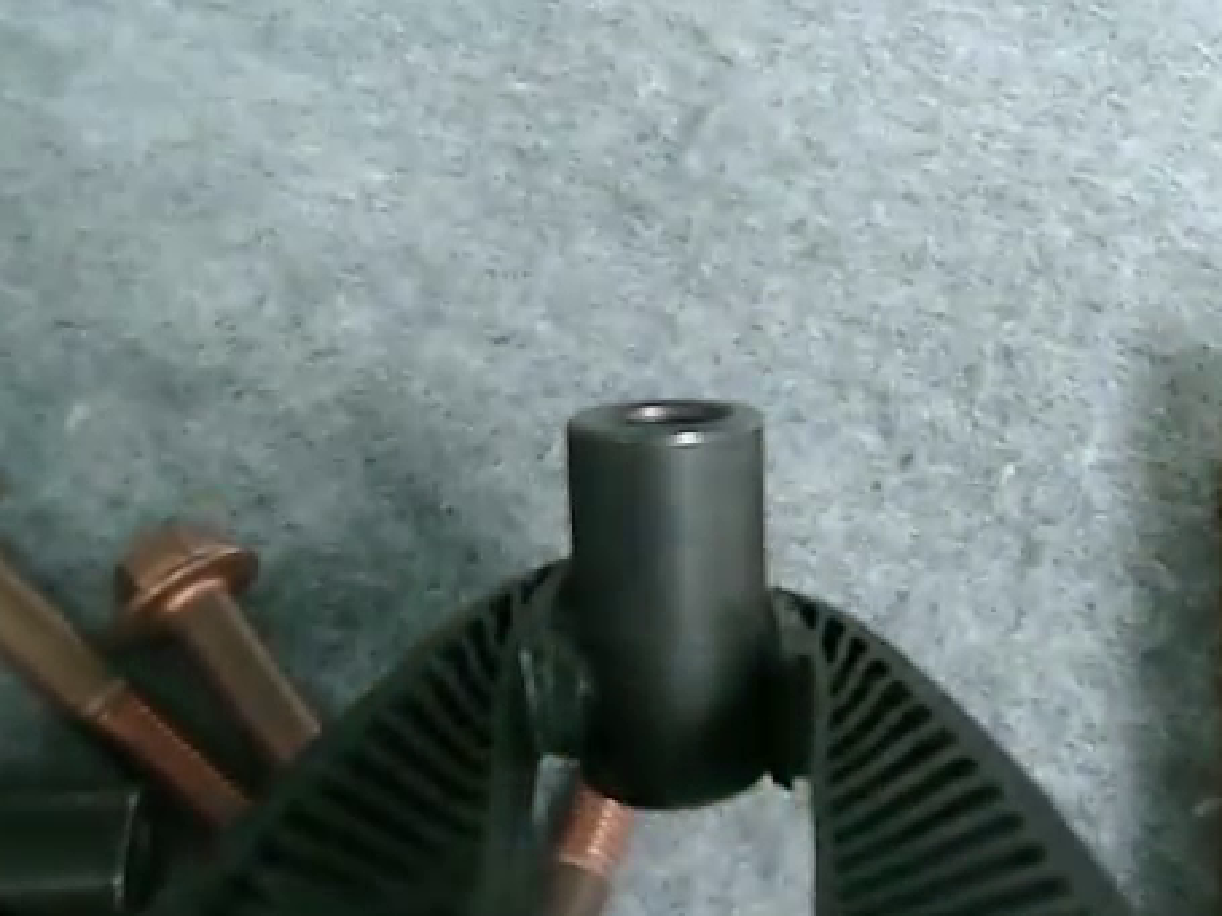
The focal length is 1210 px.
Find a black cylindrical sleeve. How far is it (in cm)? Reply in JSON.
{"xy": [662, 541], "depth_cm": 11.0}
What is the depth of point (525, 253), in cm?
23.4
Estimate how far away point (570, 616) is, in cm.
11.7
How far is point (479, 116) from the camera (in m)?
0.255
